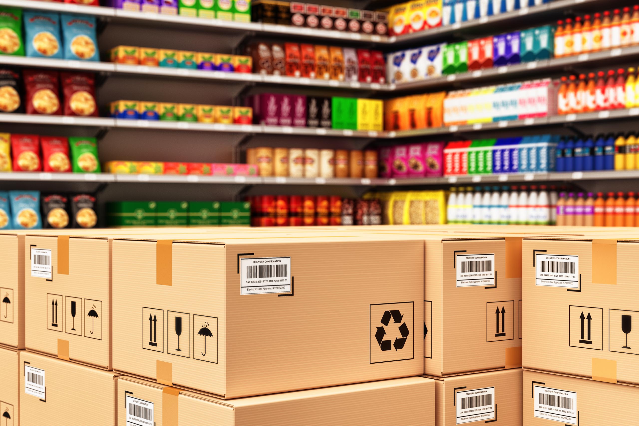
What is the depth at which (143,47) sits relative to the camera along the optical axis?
4.93m

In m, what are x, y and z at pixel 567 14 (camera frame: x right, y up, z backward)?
(1.65, 1.32, -4.58)

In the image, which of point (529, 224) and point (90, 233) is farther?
point (529, 224)

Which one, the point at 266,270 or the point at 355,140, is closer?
the point at 266,270

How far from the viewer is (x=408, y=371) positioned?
1.21 m

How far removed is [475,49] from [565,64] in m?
0.75

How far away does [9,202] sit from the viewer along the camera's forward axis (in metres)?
4.14

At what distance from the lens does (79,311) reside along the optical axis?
1.37 meters

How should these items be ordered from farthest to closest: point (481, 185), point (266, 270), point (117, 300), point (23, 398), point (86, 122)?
point (481, 185) → point (86, 122) → point (23, 398) → point (117, 300) → point (266, 270)

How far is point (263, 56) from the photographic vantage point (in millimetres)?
5020

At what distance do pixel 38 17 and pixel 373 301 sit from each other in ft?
12.3

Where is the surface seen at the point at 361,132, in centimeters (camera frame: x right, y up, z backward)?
(32, 62, -535)

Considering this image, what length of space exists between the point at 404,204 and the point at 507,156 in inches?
39.5

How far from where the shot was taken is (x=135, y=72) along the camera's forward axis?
447 cm

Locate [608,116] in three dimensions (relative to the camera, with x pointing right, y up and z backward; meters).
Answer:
(1.70, 0.57, -4.05)

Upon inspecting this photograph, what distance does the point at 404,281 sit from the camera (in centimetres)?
123

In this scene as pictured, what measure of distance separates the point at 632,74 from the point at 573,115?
404mm

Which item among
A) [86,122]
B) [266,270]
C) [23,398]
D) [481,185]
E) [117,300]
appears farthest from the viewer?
[481,185]

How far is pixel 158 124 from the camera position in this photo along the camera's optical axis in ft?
14.7

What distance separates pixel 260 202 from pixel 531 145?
1.90 m

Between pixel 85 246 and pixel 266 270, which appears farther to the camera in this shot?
pixel 85 246

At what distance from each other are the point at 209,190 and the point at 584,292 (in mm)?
4168

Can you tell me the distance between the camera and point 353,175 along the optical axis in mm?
5418
